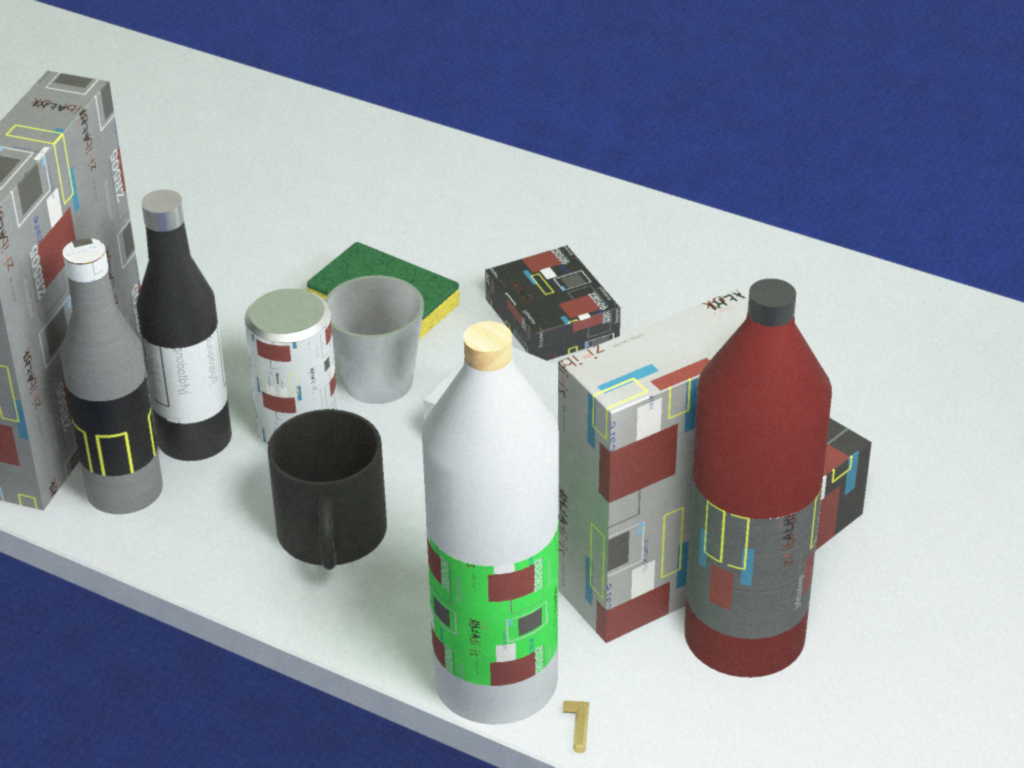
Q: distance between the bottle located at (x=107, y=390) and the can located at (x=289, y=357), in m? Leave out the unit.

0.14

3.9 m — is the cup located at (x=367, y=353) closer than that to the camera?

Yes.

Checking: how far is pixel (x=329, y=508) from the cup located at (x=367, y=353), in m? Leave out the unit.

0.19

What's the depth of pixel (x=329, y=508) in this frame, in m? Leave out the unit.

1.58

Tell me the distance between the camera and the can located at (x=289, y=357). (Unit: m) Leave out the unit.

1.67

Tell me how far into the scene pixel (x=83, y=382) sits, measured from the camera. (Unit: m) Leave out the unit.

1.60

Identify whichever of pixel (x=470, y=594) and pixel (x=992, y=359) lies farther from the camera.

pixel (x=992, y=359)

